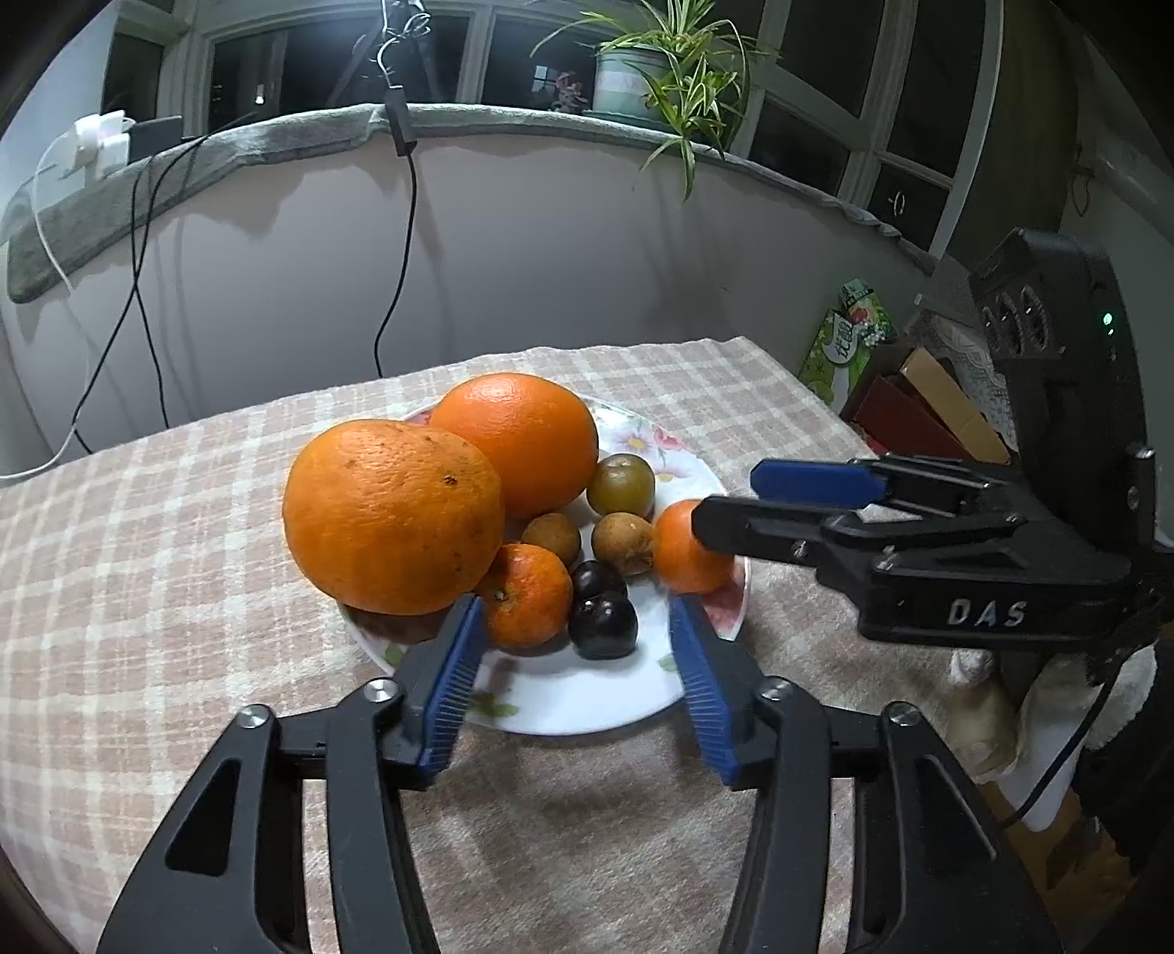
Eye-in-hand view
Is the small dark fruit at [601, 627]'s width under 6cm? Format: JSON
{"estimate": true}
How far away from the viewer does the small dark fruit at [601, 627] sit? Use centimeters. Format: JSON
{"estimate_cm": 15.3}
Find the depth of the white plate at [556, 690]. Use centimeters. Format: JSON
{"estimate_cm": 14.2}
